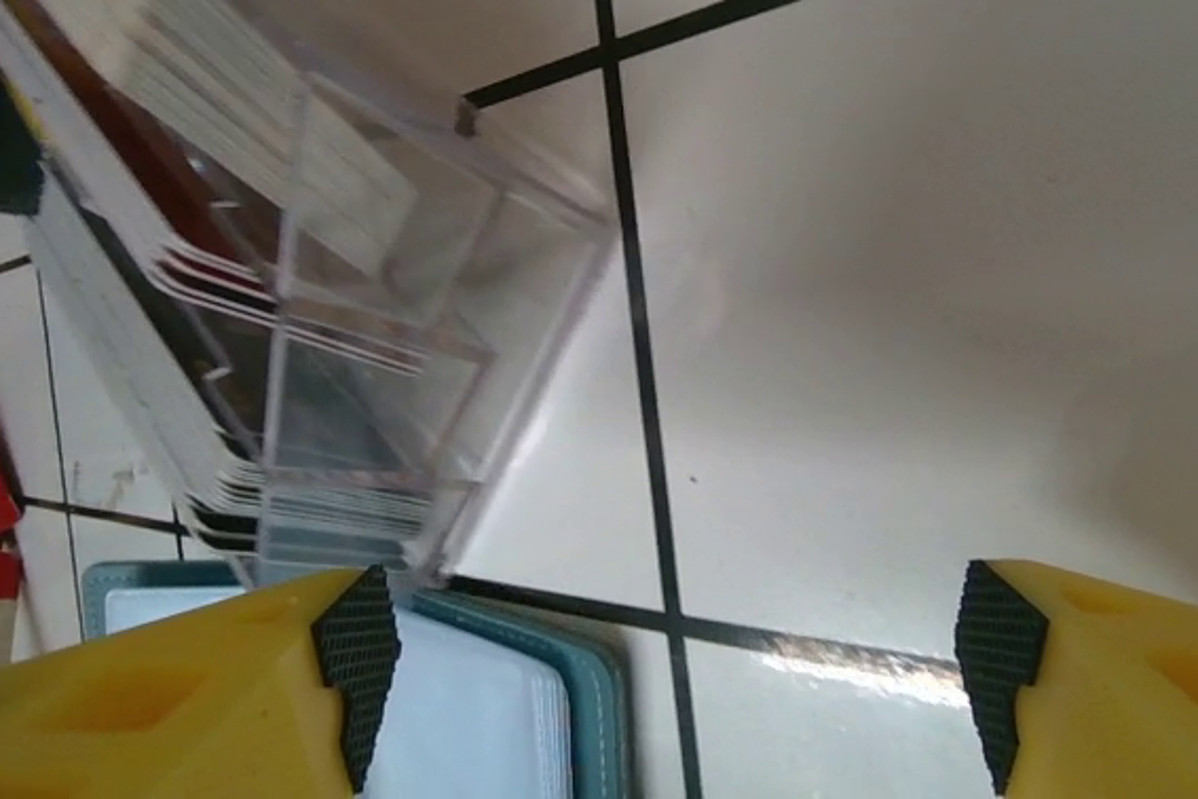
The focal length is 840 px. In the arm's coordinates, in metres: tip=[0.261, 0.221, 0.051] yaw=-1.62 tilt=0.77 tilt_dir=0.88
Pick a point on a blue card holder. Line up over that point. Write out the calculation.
Blue card holder: pixel (590, 715)
Spot straight below the gripper: (840, 520)
Offset right in the image ≈ -0.049 m
Offset up in the image ≈ -0.043 m
Image right, in the arm's axes = (cos(yaw), sin(yaw)) = (cos(-1.62), sin(-1.62)) = (-0.049, -0.999)
Image up, in the arm's axes = (-sin(yaw), cos(yaw)) = (0.999, -0.049)
Move = offset right * image right + offset up * image up = -0.049 * (-0.049, -0.999) + (-0.043) * (0.999, -0.049) = (-0.041, 0.051) m
Goal = tip + move = (0.261, 0.221) + (-0.041, 0.051) = (0.220, 0.272) m
Distance to move = sqrt((-0.041)^2 + 0.051^2) = 0.065 m
Lined up before moving (within 0.02 m)? 0.065 >= 0.02, so no
